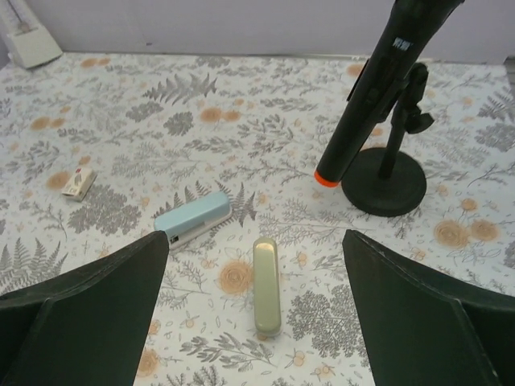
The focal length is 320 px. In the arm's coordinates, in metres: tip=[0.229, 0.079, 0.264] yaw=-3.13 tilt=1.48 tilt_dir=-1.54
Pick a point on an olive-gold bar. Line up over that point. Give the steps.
Olive-gold bar: at (266, 285)
Going straight down, the gripper lands at: (286, 340)
Gap right in the picture: about -0.017 m
Gap up in the picture: about 0.049 m
Picture right, in the arm's axes = (cos(yaw), sin(yaw)) = (cos(-3.13), sin(-3.13)) = (-1.000, -0.012)
Picture up, in the arm's axes = (-sin(yaw), cos(yaw)) = (0.012, -1.000)
Move = gap right * picture right + gap up * picture up = -0.017 * (-1.000, -0.012) + 0.049 * (0.012, -1.000) = (0.018, -0.049) m
New position = tip + move = (0.229, 0.079) + (0.018, -0.049) = (0.247, 0.030) m
Length of the move = sqrt(0.018^2 + (-0.049)^2) = 0.052 m
Lined up to begin with (within 0.02 m)? 0.052 >= 0.02, so no
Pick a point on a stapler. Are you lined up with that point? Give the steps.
Stapler: at (194, 219)
Going straight down, the gripper lands at: (286, 340)
Gap right in the picture: about -0.111 m
Gap up in the picture: about 0.139 m
Picture right, in the arm's axes = (cos(yaw), sin(yaw)) = (cos(-3.13), sin(-3.13)) = (-1.000, -0.012)
Picture up, in the arm's axes = (-sin(yaw), cos(yaw)) = (0.012, -1.000)
Move = gap right * picture right + gap up * picture up = -0.111 * (-1.000, -0.012) + 0.139 * (0.012, -1.000) = (0.113, -0.138) m
New position = tip + move = (0.229, 0.079) + (0.113, -0.138) = (0.342, -0.059) m
Length of the move = sqrt(0.113^2 + (-0.138)^2) = 0.178 m
Lined up (within 0.02 m)? 0.178 >= 0.02, so no
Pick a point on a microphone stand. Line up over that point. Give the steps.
Microphone stand: at (385, 183)
Going straight down, the gripper lands at: (286, 340)
Gap right in the picture: about 0.145 m
Gap up in the picture: about 0.192 m
Picture right, in the arm's axes = (cos(yaw), sin(yaw)) = (cos(-3.13), sin(-3.13)) = (-1.000, -0.012)
Picture up, in the arm's axes = (-sin(yaw), cos(yaw)) = (0.012, -1.000)
Move = gap right * picture right + gap up * picture up = 0.145 * (-1.000, -0.012) + 0.192 * (0.012, -1.000) = (-0.143, -0.194) m
New position = tip + move = (0.229, 0.079) + (-0.143, -0.194) = (0.086, -0.115) m
Length of the move = sqrt((-0.143)^2 + (-0.194)^2) = 0.241 m
Lined up to begin with (within 0.02 m)? 0.241 >= 0.02, so no
